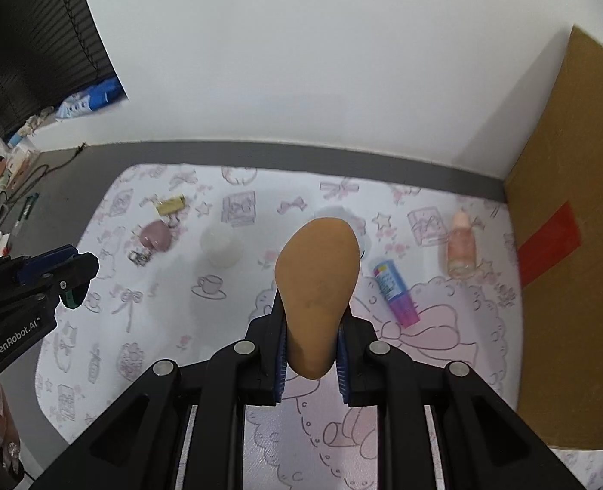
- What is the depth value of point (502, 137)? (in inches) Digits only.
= 8.5
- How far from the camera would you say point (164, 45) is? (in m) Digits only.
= 0.214
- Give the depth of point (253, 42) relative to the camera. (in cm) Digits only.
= 20.6
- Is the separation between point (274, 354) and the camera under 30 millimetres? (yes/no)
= No
